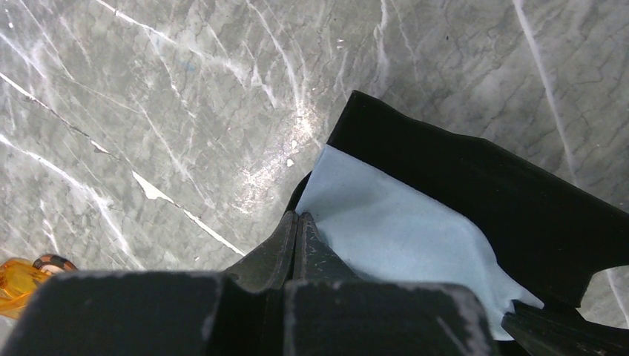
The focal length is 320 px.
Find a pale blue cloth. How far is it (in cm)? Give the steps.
Location: (400, 237)
Endpoints: (305, 188), (512, 299)
Apparent span = √((512 - 305)² + (299 - 188)²) = 235 px
True span ≈ 10.9 cm
Depth = focal length · true span / apparent span = 320 · 10.9 / 235 = 14.8 cm
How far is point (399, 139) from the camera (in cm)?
15.8
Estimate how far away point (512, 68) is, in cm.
14.3
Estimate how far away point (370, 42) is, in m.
0.15
